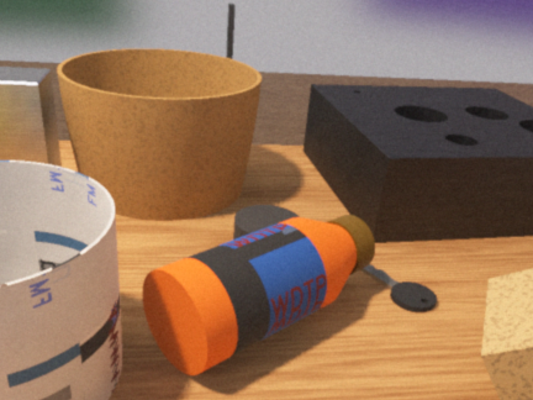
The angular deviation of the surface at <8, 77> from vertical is 88°.
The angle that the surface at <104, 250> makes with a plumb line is 0°.
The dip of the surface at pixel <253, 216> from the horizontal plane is 0°.
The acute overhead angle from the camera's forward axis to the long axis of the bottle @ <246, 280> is 45°.
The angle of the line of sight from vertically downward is 64°.
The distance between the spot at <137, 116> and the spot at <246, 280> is 13.3 cm.
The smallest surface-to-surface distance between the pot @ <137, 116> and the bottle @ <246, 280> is 7.6 cm.
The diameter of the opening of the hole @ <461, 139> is 2.1 cm.
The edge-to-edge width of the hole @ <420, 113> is 3.8 cm.
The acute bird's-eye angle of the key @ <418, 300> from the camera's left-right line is 61°.
